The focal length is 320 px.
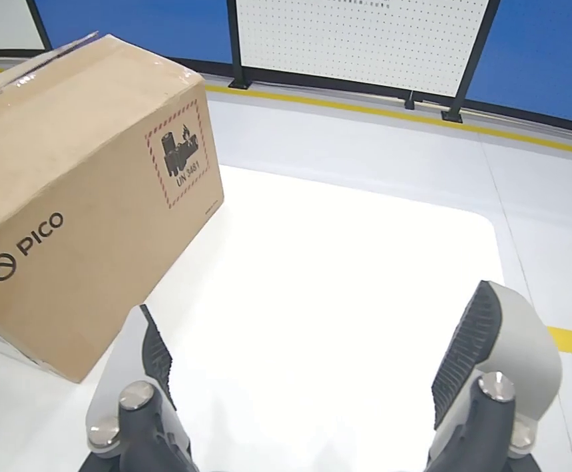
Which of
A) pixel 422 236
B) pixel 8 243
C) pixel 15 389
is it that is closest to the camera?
pixel 8 243

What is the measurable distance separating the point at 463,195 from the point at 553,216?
1.425ft

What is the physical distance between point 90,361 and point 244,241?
20.4cm

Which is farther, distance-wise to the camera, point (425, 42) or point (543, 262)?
point (425, 42)

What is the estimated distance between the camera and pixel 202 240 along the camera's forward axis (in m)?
0.431

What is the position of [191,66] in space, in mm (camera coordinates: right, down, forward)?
(-676, -1163, 2473)

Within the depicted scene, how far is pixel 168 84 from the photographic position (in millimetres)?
364

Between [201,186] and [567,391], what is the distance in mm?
1202

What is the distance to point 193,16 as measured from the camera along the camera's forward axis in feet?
7.378

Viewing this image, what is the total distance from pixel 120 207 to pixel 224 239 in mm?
138

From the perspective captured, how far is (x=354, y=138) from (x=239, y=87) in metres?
0.986

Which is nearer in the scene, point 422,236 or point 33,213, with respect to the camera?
point 33,213

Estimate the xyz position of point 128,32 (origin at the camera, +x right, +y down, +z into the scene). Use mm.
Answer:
(-1080, -1364, 2426)

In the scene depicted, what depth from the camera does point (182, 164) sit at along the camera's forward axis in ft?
1.261

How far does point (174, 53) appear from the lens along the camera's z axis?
96.52 inches

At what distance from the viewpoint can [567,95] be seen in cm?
189.0

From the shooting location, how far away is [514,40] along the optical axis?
1817mm

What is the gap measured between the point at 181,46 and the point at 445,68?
175.3cm

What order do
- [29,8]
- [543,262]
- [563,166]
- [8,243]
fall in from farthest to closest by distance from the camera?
1. [29,8]
2. [563,166]
3. [543,262]
4. [8,243]

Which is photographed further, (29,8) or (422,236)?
(29,8)

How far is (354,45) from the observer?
2.102 m

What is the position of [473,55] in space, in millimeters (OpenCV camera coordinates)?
(1118, -1090, 1936)

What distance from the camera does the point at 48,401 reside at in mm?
297
